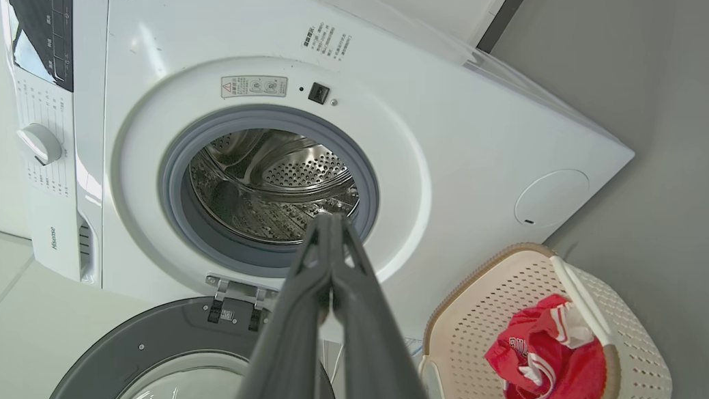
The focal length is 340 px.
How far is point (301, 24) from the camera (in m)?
0.360
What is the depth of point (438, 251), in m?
0.584
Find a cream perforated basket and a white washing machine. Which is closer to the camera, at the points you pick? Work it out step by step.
Cream perforated basket: pixel (523, 274), depth ~ 52.7 cm
White washing machine: pixel (244, 104), depth ~ 43.6 cm
Compare the depths: 43.6 < 52.7
Closer: white washing machine
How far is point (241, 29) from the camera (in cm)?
36.2
